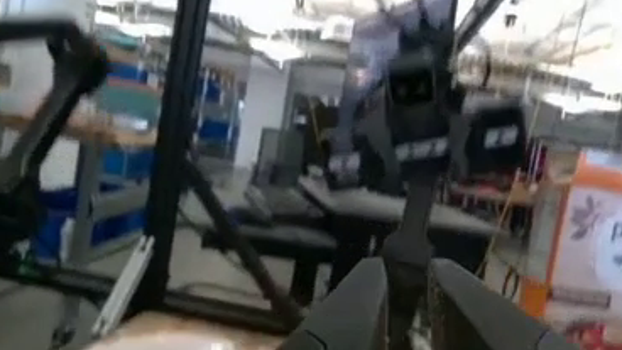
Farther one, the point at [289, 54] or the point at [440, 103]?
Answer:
The point at [289, 54] is further.
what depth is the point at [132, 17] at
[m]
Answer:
4.82m or so.
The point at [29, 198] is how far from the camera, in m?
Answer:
Close to 0.88m.
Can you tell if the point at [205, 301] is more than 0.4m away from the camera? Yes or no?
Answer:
yes
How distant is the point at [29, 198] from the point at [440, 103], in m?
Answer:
Just about 0.68m.
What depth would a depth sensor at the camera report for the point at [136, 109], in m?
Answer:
It's 3.17m away.
